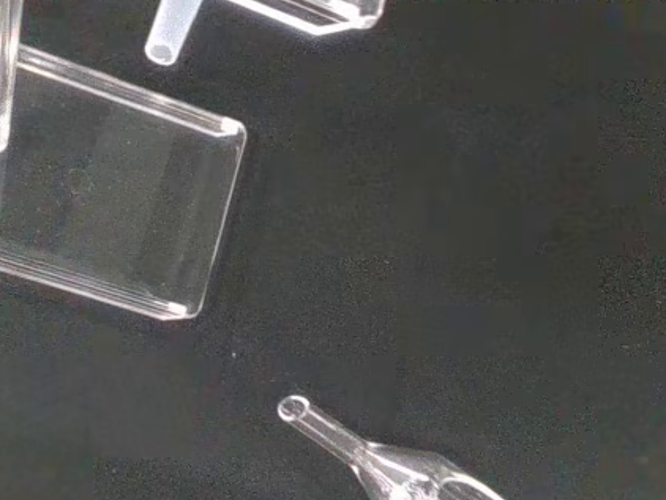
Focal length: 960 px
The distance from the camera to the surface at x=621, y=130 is 51.4 centimeters.
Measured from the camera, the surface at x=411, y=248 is 43.8 centimeters away.
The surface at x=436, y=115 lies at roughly 47.5 centimeters from the camera.
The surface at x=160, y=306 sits 38.4 centimeters from the camera.
